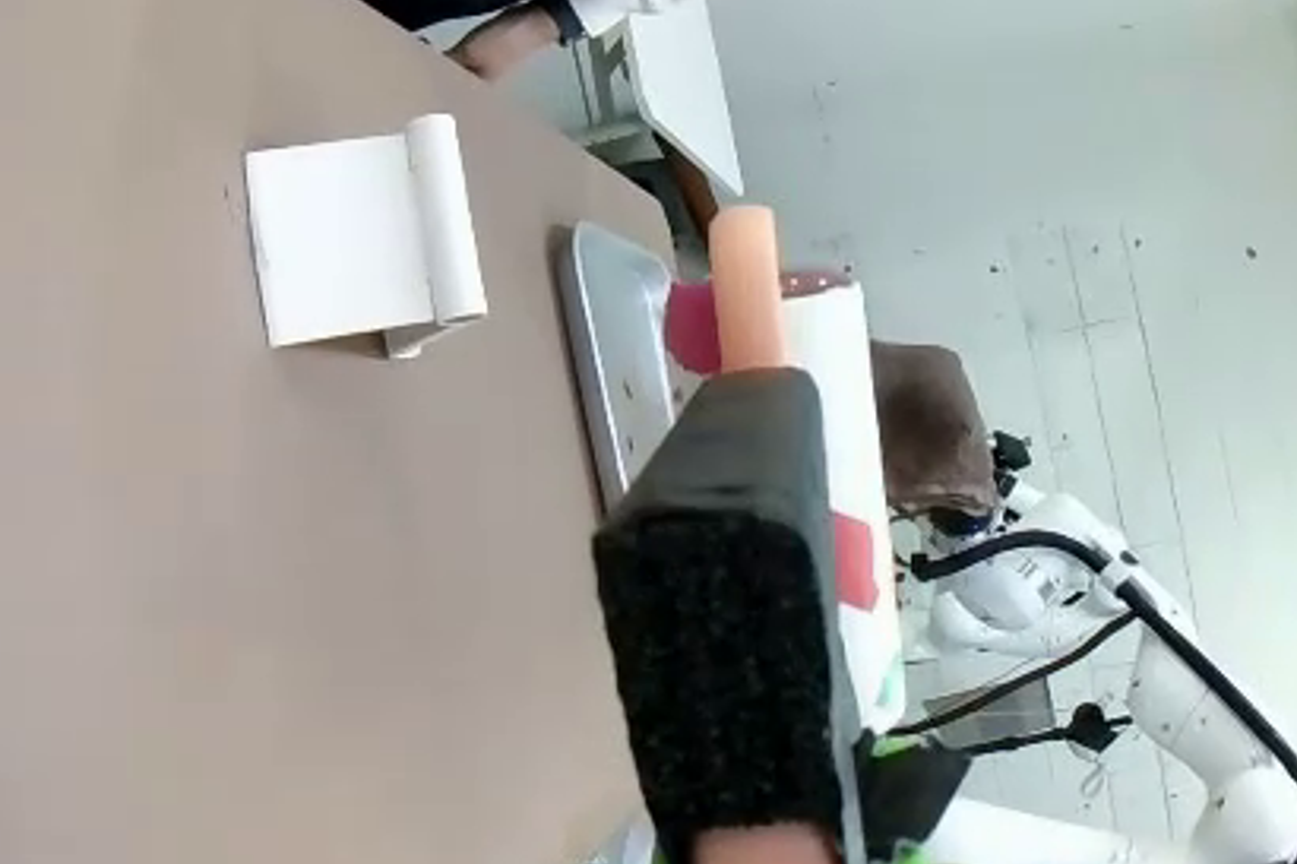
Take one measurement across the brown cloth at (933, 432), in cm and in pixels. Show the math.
Physical span ≈ 15.5 cm
Edge pixels: (924, 347), (942, 504)
Apparent span = √((942 - 924)² + (504 - 347)²) = 158 px
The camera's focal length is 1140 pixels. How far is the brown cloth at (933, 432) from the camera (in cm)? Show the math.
Distance = focal length · physical span / apparent span = 1140 · 15.5 / 158 = 111.8 cm
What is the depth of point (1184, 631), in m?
1.235
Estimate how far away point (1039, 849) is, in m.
1.127
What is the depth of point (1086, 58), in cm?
382.4
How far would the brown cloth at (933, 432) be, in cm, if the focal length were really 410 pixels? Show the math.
Distance = focal length · physical span / apparent span = 410 · 15.5 / 158 = 40.2 cm
